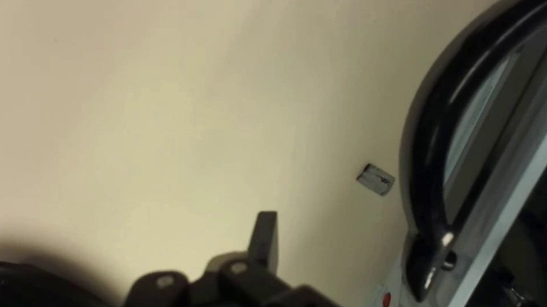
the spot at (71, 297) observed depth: 35.2 centimeters
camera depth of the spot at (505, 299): 26.6 centimeters
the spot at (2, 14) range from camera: 31.0 centimeters
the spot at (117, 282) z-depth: 37.9 centimeters
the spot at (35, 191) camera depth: 35.4 centimeters
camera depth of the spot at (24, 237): 36.9 centimeters
